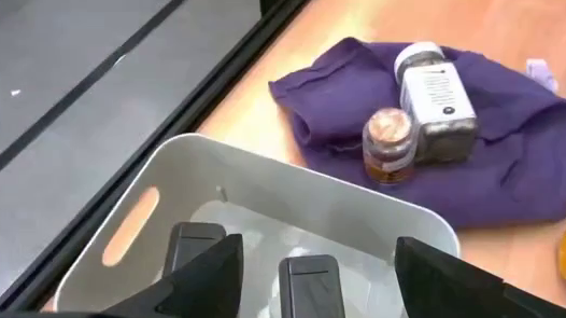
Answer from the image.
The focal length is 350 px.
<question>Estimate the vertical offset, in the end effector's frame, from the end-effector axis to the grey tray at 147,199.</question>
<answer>Down 3.2 cm</answer>
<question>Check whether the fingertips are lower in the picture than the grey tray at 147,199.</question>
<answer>Yes</answer>
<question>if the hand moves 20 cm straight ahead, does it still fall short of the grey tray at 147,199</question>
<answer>No</answer>
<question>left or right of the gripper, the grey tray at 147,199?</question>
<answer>Left</answer>
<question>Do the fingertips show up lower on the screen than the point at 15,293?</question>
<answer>No</answer>
